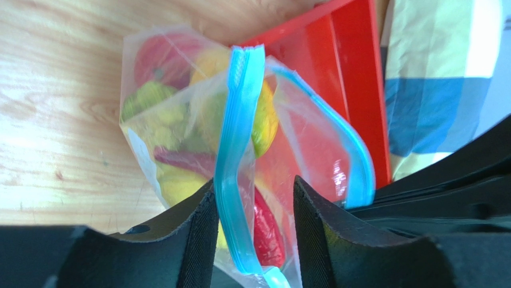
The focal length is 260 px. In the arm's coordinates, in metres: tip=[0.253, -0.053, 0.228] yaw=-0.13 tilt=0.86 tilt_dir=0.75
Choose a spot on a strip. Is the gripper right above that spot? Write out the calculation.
Strip: pixel (234, 150)
Going straight down, the gripper lands at: (153, 124)
Offset right in the picture ≈ -0.023 m, after correcting for the viewing angle (in raw pixels, the point is right of the landing spot)
Offset up in the picture ≈ 0.023 m, after correcting for the viewing angle (in raw pixels, the point is below the landing spot)
Picture right, in the arm's axes = (cos(yaw), sin(yaw)) = (cos(-0.13), sin(-0.13)) = (0.992, -0.130)
Picture up, in the arm's axes = (-sin(yaw), cos(yaw)) = (0.130, 0.992)
Move = offset right × picture right + offset up × picture up = -0.023 × (0.992, -0.130) + 0.023 × (0.130, 0.992) = (-0.020, 0.026) m
New position = tip + move = (0.253, -0.053) + (-0.020, 0.026) = (0.233, -0.027) m
Length of the move = √((-0.020)² + 0.026²) = 0.033 m
Lined up (within 0.02 m)? 0.033 ≥ 0.02, so no
